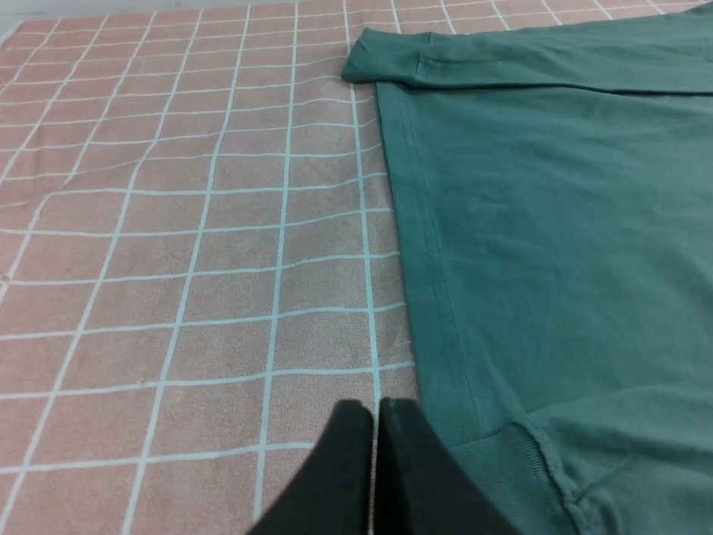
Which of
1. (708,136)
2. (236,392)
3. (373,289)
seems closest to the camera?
(236,392)

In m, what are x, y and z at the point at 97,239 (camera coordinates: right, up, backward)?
(-0.149, 0.016, -0.397)

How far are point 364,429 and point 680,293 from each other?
278mm

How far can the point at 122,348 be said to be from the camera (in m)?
0.325

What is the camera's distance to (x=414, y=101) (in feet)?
1.638

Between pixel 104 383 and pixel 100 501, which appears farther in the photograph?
pixel 104 383

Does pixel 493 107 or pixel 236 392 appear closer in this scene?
pixel 236 392

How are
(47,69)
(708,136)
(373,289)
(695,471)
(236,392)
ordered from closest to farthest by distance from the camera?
(695,471)
(236,392)
(373,289)
(708,136)
(47,69)

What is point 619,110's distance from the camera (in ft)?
1.507

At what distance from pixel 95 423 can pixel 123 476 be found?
33 mm

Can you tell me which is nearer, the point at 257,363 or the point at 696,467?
the point at 696,467

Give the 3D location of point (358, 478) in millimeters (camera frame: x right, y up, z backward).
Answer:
(0, -27, -87)

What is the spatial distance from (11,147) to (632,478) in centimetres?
45.6

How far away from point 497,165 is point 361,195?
0.087 m

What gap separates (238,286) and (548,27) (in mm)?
394

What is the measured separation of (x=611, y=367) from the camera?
0.974 ft

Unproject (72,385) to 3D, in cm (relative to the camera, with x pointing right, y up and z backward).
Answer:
(-12.8, -5.3, -30.9)

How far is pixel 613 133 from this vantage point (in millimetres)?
438

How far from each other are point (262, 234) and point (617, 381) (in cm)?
20.4

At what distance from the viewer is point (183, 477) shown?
0.267 metres

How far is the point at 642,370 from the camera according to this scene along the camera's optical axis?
0.295m

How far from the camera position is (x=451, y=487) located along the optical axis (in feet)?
0.279

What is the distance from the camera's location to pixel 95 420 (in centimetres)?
29.2
